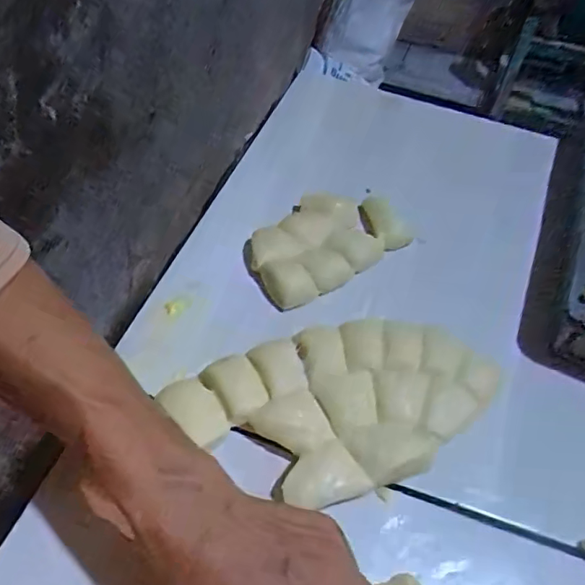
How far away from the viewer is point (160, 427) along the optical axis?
26.5 centimetres

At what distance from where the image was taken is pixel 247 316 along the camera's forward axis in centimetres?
42.5

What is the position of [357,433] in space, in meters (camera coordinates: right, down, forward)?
(0.045, 0.098, 0.355)

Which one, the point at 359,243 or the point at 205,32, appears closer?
the point at 205,32

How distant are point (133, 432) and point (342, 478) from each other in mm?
136

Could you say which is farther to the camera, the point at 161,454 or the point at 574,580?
the point at 574,580

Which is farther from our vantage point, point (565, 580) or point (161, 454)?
point (565, 580)

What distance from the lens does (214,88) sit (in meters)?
0.491

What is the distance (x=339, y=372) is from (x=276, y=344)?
0.052m

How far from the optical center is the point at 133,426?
25.9cm

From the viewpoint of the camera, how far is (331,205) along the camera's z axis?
47.3cm

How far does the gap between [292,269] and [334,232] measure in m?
0.063

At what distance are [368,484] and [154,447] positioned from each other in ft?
0.471

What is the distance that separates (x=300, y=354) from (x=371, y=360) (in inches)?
2.07

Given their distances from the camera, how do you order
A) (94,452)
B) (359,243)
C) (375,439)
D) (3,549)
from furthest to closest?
(359,243) > (375,439) > (3,549) > (94,452)

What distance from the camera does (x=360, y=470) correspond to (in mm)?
325

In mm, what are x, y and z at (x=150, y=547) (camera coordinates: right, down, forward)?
(-65, 117, 235)

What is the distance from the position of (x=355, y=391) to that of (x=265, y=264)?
0.130 meters

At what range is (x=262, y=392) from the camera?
35.4 cm

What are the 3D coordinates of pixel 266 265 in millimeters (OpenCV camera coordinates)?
(-21, -22, 422)

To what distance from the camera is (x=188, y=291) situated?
0.424m

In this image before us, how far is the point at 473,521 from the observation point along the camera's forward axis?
1.091 feet

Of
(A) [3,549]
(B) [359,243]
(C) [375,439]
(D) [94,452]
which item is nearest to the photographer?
(D) [94,452]
